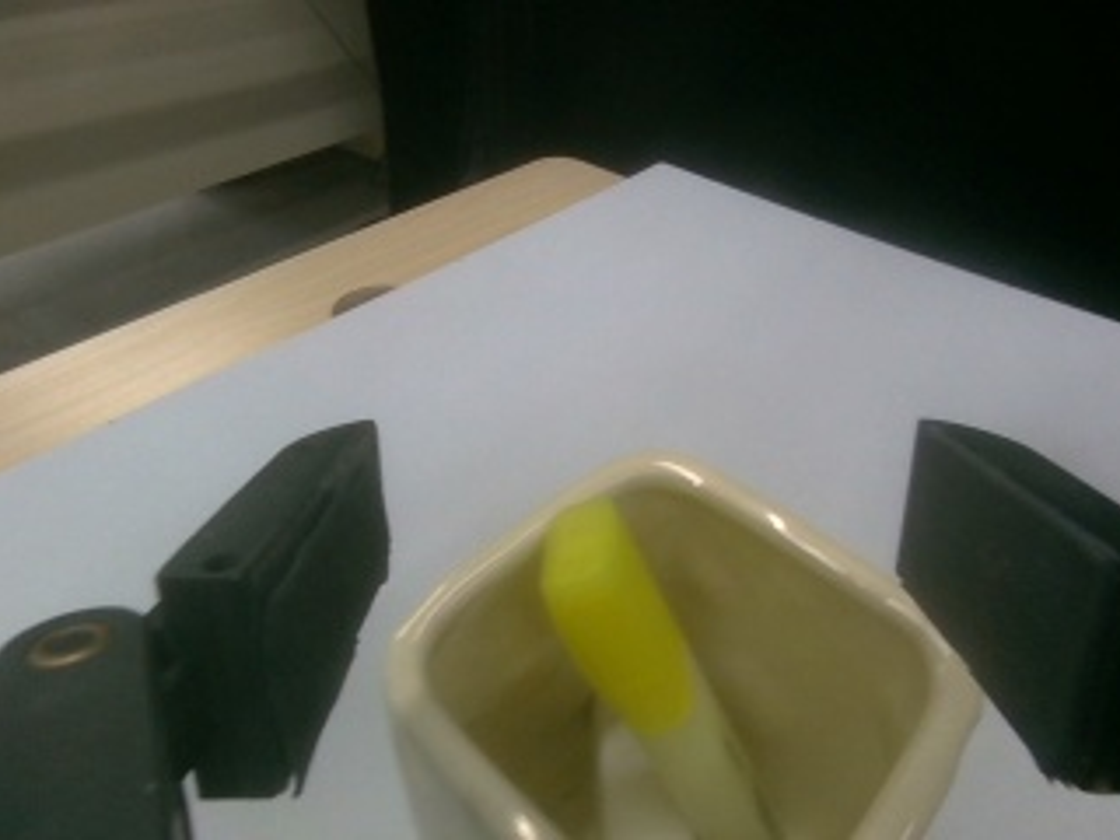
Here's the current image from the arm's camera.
the bright yellow cap tip-to-tip length	4 cm
the bright yellow cap range from camera	13 cm
the bright yellow cap_width	2 cm
